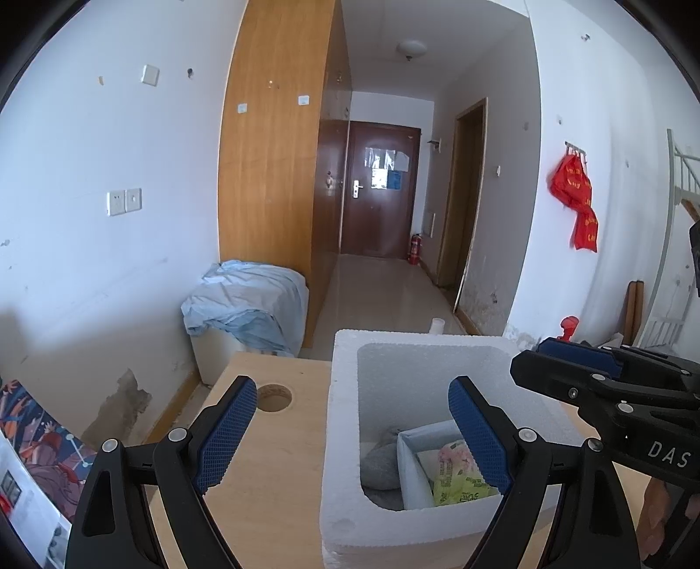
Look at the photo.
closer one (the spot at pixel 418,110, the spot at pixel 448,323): the spot at pixel 448,323
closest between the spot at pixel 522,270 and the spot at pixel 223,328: the spot at pixel 223,328
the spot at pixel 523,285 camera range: 1.4 m
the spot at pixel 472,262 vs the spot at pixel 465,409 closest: the spot at pixel 465,409
